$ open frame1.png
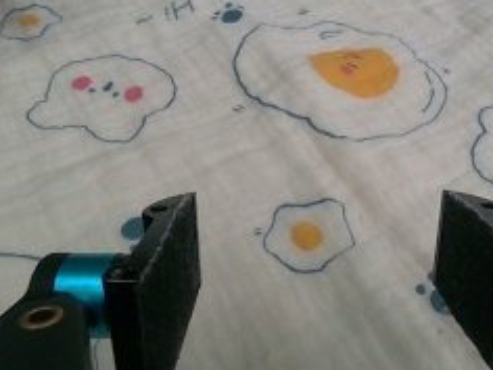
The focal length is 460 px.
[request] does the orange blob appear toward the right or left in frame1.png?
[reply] right
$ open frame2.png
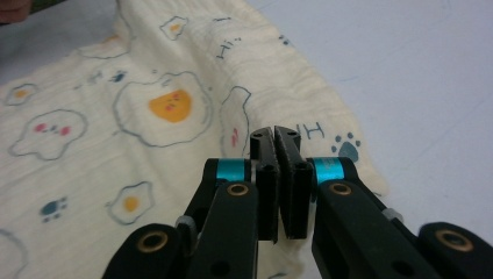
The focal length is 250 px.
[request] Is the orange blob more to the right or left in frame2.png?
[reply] left
